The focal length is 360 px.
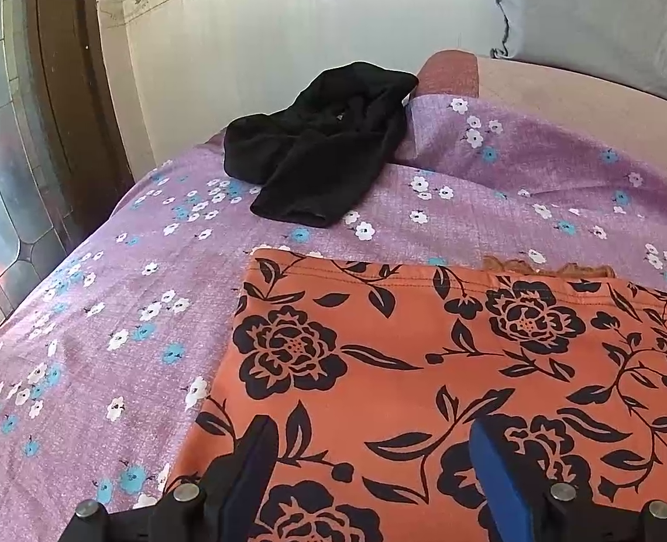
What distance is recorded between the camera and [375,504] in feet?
0.426

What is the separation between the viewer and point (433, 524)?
0.117m

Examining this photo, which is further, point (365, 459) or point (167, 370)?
point (167, 370)

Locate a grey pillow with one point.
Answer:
(607, 2)

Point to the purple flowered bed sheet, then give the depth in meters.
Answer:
[79,365], 0.260 meters

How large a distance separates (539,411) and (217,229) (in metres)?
0.388

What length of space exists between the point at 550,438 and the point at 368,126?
1.542 ft

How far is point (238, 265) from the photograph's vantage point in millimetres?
352

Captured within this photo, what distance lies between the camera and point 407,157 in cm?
48.7

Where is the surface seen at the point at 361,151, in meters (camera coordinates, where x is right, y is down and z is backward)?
(0.034, -0.160, -0.459)

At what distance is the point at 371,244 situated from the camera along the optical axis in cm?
36.2

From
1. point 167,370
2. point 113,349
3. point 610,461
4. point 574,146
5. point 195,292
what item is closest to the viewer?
point 610,461

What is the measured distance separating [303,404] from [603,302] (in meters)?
0.240

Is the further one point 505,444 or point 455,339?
point 455,339

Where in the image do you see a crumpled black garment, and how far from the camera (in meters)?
(320, 141), 0.438 meters

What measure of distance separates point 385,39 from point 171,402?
758mm

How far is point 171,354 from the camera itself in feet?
0.849

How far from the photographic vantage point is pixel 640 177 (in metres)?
0.347

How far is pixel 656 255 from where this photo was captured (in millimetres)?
297

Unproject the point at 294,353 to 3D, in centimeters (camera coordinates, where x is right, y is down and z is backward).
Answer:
(-2.4, 5.0, -21.2)
